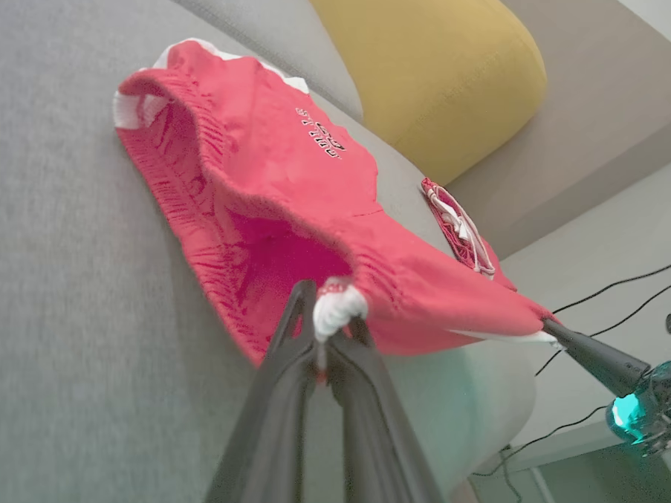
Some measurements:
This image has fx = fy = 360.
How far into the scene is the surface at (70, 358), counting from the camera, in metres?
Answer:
0.12 metres
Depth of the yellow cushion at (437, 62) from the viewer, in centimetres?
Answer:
79 centimetres
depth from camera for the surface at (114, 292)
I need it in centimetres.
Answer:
14 centimetres
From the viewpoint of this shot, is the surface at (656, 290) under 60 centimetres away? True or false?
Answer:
false
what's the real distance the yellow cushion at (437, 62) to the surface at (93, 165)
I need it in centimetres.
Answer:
79 centimetres
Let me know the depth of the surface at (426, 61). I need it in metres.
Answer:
0.80 metres
